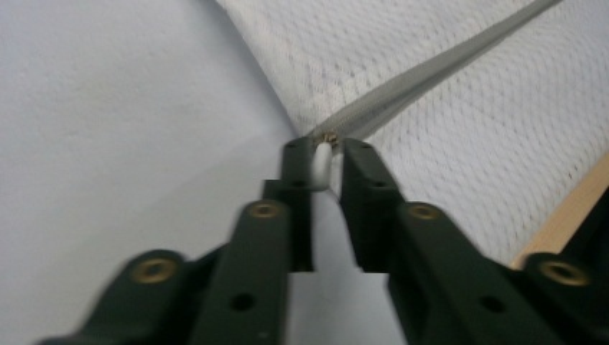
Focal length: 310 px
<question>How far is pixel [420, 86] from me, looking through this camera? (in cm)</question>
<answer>16.4 centimetres.</answer>
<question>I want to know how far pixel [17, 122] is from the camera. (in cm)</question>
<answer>11.0 centimetres.</answer>
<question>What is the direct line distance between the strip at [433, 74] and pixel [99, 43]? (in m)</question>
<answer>0.160 metres.</answer>
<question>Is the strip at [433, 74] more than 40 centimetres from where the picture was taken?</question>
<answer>No.</answer>
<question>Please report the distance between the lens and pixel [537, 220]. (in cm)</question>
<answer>15.2 centimetres.</answer>
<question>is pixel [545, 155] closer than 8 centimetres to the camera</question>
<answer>No.</answer>
